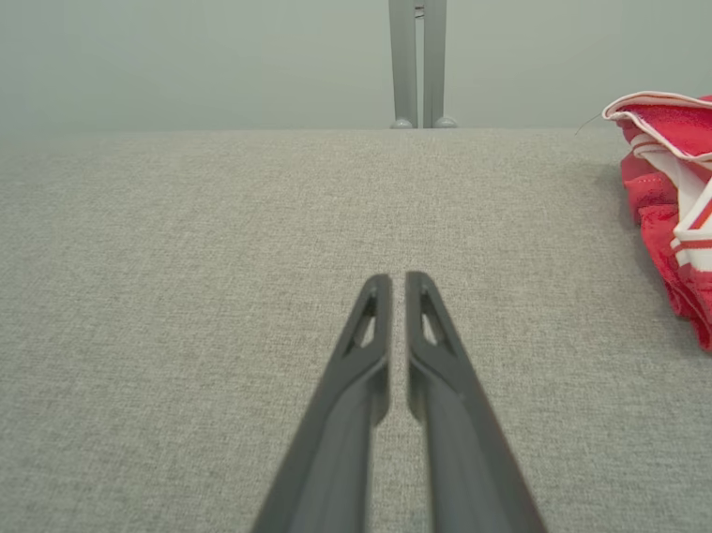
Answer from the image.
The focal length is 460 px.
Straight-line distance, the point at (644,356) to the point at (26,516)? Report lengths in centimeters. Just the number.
26.1
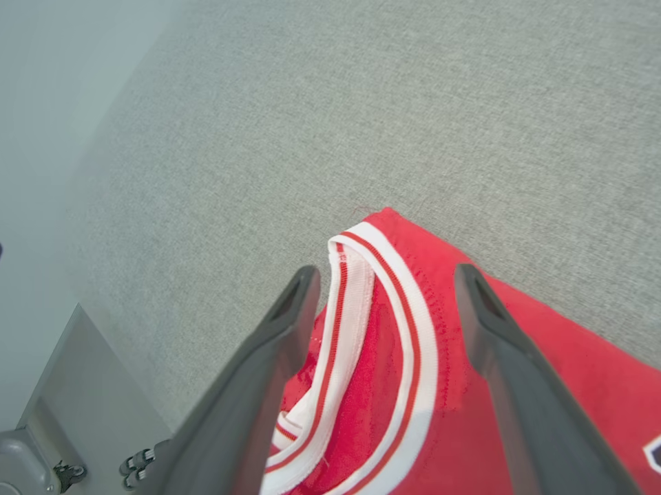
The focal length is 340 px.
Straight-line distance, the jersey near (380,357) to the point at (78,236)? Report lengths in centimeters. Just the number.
36.5
